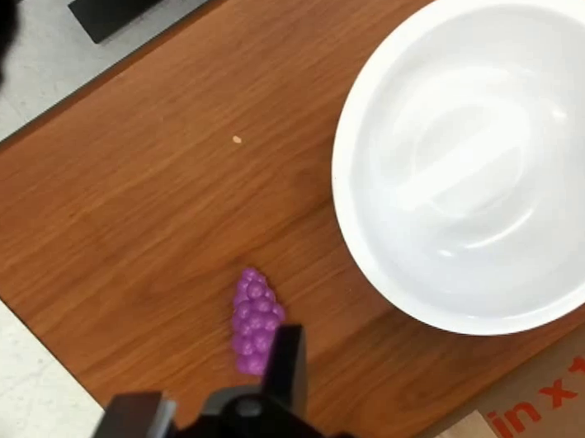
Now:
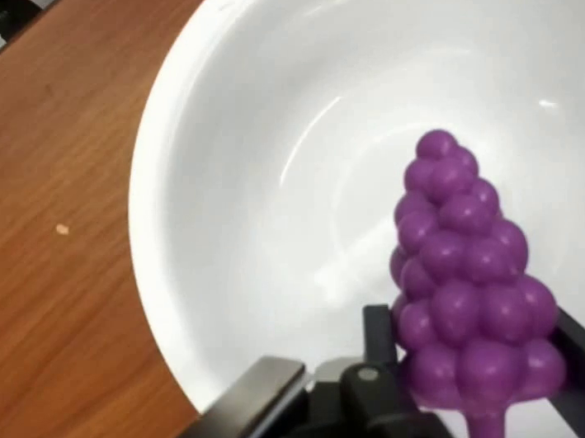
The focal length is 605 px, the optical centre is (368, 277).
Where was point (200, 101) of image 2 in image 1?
[369, 81]
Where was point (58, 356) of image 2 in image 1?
[224, 223]
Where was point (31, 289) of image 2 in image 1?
[211, 177]
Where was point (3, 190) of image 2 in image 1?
[201, 109]
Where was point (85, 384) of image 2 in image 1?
[239, 243]
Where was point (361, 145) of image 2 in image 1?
[435, 108]
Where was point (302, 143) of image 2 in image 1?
[400, 103]
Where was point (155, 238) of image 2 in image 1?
[337, 162]
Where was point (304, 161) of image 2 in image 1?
[400, 114]
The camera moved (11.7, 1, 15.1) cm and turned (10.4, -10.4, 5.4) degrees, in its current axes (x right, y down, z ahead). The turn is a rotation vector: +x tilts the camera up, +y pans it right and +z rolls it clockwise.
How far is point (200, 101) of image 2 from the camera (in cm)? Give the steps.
Match in image 1: (369, 81)
Lens distortion: small
Without the rotation = (369, 81) rotated by (-10.4, 10.4, -5.4) degrees = (465, 191)
Parallax in x = 465 - 200 = 265 px
Pixels from centre = 465 - 368 = 97 px
Depth = (focal length * move right - pixels from centre * move ahead) / parallax = (605 * 11.7 - 97 * 15.1) / 265 = (7078.5 - 1464.7) / 265 = 5613.8 / 265 = 21.2 cm
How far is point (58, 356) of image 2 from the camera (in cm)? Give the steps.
Match in image 1: (224, 223)
Lens distortion: small
Without the rotation = (224, 223) rotated by (-10.4, 10.4, -5.4) degrees = (337, 342)
Parallax in x = 337 - 58 = 279 px
Pixels from centre = 337 - 368 = -31 px
Depth = (focal length * move right - pixels from centre * move ahead) / parallax = (605 * 11.7 - (-31) * 15.1) / 279 = (7078.5 - (-468.1)) / 279 = 7546.6 / 279 = 27.0 cm
